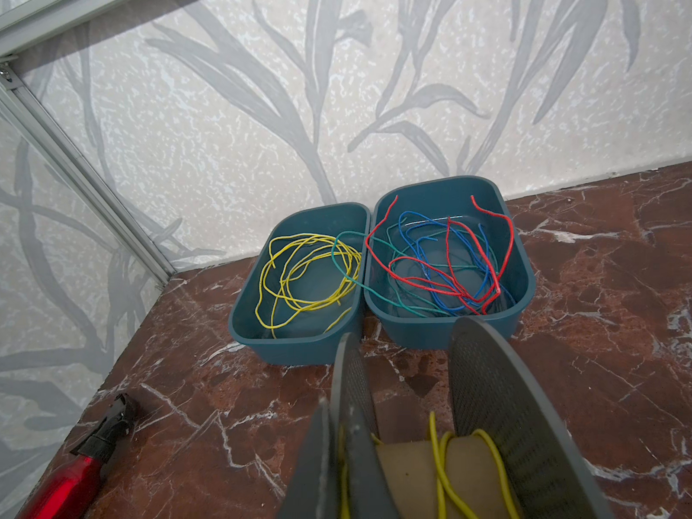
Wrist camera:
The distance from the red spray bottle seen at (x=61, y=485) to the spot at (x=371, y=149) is 534 millimetres.
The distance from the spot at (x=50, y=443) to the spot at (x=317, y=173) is 543 millimetres.
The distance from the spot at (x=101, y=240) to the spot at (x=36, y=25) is 302 millimetres.
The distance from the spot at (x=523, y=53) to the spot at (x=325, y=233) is 360 millimetres.
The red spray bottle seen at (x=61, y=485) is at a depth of 287 millimetres.
